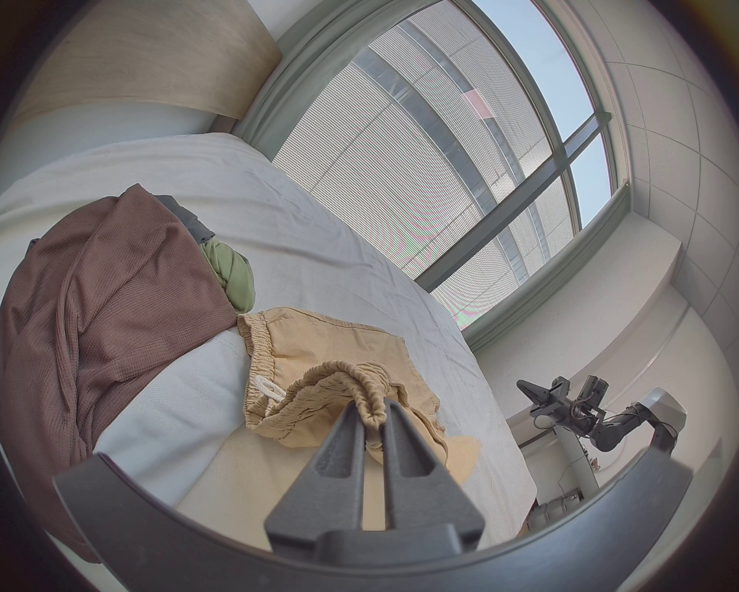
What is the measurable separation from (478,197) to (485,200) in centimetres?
7.8

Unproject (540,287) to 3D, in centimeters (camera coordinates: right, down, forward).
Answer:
(163.1, -8.8, 155.3)

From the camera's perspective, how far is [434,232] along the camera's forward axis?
4.496ft

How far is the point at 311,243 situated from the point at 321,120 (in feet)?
2.715

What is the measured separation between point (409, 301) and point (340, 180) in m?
0.801

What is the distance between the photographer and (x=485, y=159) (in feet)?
3.500

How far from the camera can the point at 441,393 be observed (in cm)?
56.4

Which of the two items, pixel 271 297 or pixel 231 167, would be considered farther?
pixel 231 167

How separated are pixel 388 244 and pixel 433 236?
1.133 ft

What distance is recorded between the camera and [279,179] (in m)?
0.772

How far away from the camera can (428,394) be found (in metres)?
0.489

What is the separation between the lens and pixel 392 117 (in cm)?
88.1

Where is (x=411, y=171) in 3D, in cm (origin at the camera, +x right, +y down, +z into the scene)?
(25.4, -76.4, 108.6)

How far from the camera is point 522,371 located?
1557mm

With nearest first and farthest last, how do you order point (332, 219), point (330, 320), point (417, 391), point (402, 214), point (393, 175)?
point (330, 320) → point (417, 391) → point (332, 219) → point (393, 175) → point (402, 214)

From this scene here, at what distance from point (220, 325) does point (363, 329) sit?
32.9 centimetres

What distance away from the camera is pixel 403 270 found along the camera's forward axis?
60.25 inches

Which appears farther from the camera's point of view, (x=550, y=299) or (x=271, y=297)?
(x=550, y=299)

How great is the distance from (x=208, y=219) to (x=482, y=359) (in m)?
2.308

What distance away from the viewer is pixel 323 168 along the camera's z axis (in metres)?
1.006

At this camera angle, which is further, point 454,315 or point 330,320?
point 454,315

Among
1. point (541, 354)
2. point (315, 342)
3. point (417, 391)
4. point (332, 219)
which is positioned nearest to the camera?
point (315, 342)

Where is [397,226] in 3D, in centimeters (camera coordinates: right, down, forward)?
(18.7, -47.8, 129.8)
